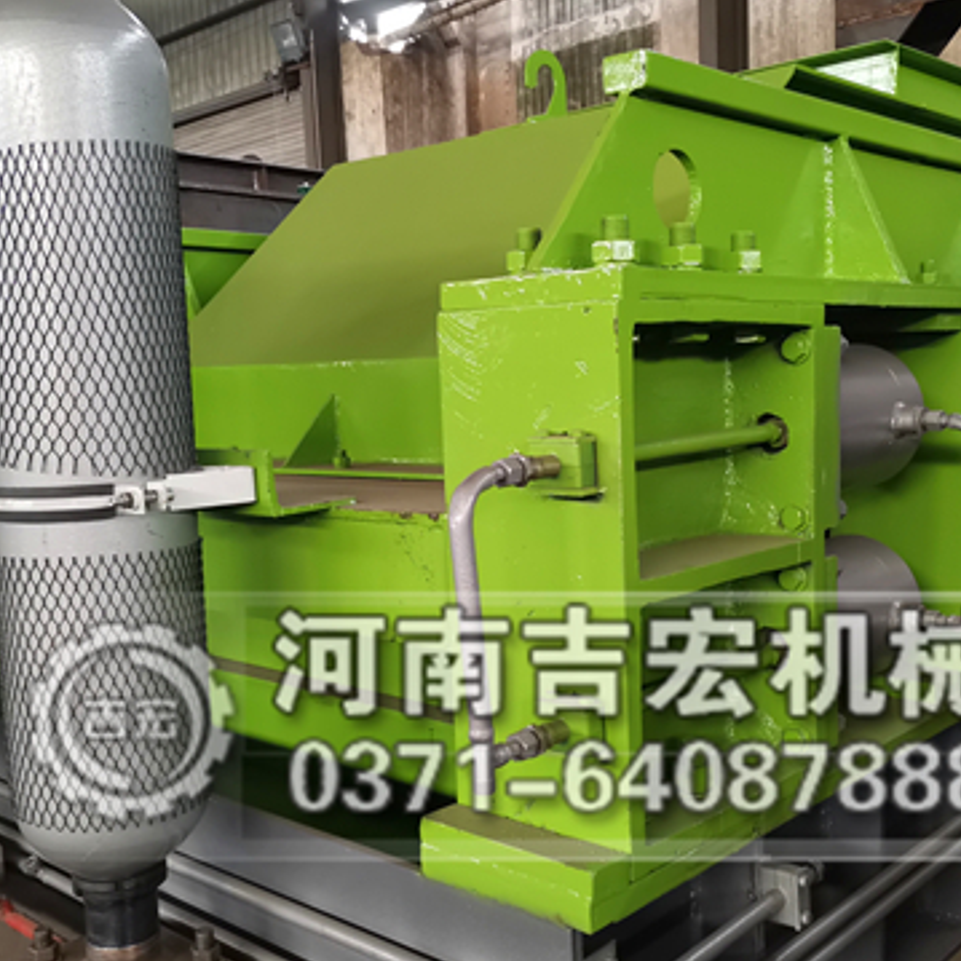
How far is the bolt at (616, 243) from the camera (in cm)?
180.3
